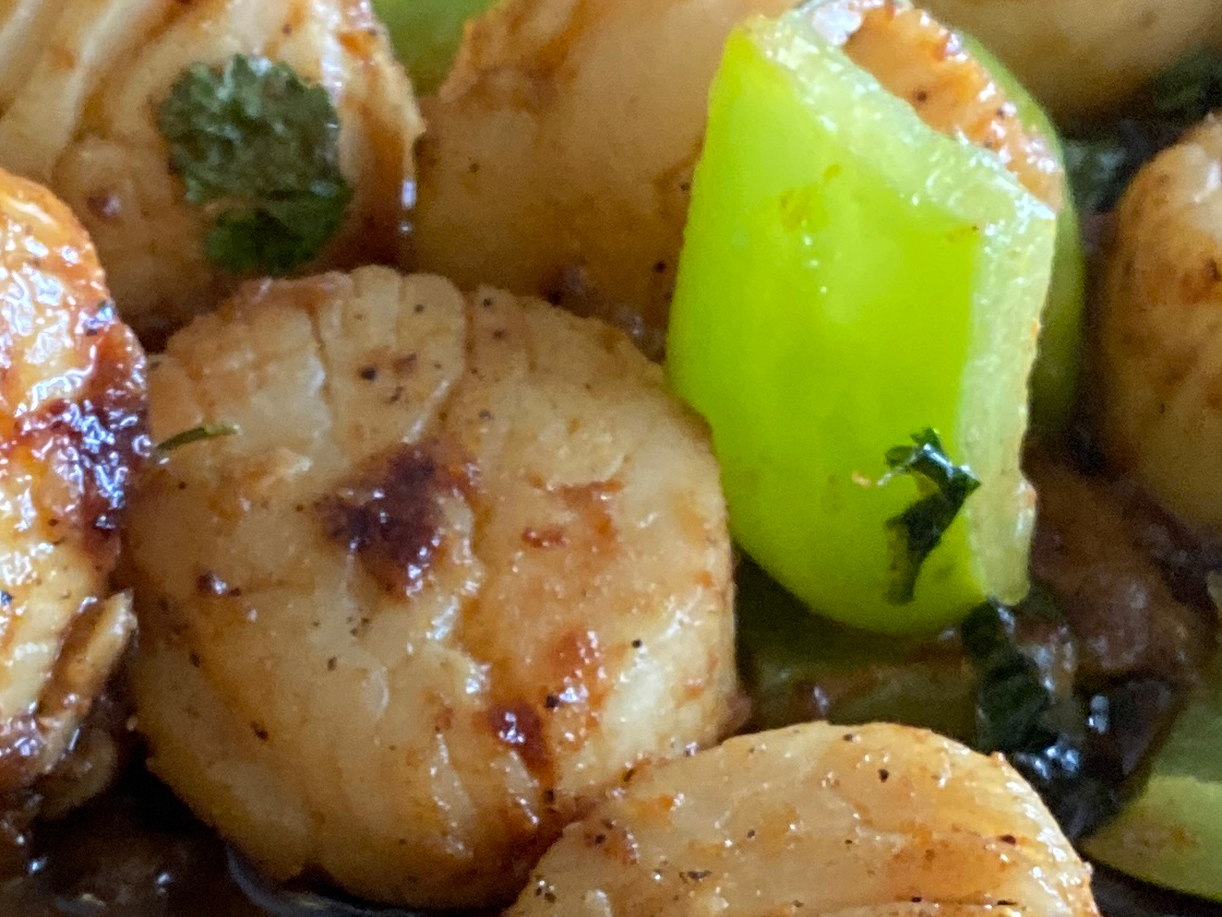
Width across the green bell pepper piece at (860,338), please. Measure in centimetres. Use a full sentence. The real width of the green bell pepper piece at (860,338) is roughly 2.1 centimeters.
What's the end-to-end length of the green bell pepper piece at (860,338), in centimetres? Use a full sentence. The estimate for the length of the green bell pepper piece at (860,338) is 3.5 centimeters.
